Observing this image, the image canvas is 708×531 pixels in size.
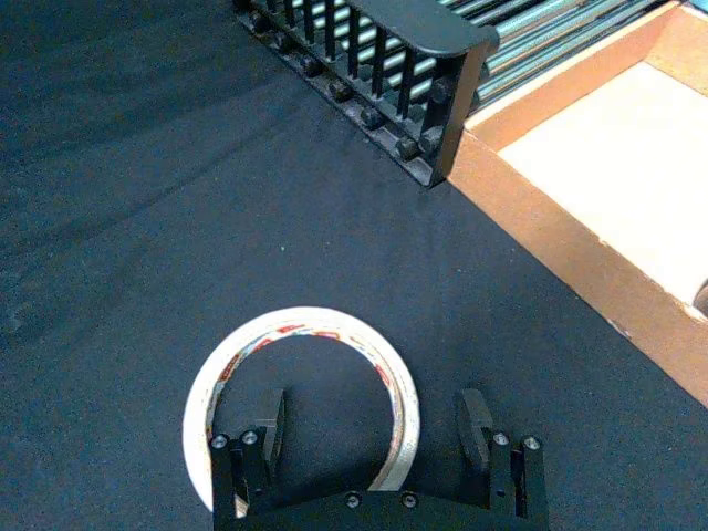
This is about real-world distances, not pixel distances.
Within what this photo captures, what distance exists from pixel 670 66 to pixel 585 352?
0.784 ft

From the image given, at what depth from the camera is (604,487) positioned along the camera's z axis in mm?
167

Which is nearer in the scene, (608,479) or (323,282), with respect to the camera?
(608,479)

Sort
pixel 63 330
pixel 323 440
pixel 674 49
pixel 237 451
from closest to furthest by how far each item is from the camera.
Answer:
1. pixel 237 451
2. pixel 323 440
3. pixel 63 330
4. pixel 674 49

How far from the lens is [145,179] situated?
24.3 cm

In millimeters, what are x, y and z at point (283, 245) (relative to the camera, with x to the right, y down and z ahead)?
(-37, -14, 222)

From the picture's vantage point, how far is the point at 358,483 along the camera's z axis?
167 mm

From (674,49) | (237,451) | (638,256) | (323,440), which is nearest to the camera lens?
(237,451)

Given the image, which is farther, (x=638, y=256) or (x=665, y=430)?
(x=638, y=256)

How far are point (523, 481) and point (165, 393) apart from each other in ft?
0.469

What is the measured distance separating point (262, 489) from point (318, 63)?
0.250 m

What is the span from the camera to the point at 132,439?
6.81 inches

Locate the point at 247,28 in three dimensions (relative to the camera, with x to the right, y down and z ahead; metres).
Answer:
(-0.080, -0.178, 0.316)

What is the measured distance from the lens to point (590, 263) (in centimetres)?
20.0

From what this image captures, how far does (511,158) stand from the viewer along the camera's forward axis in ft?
0.841

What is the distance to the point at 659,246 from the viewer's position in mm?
227

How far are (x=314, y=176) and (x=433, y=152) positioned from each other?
0.067 m

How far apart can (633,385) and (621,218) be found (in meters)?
0.095

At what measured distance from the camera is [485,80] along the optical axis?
0.698 feet

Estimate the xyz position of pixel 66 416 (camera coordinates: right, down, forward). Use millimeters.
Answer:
(-119, 59, 177)

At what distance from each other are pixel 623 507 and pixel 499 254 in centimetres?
11.8

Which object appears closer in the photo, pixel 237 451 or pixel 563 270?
pixel 237 451

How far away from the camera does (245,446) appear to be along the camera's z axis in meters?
0.148
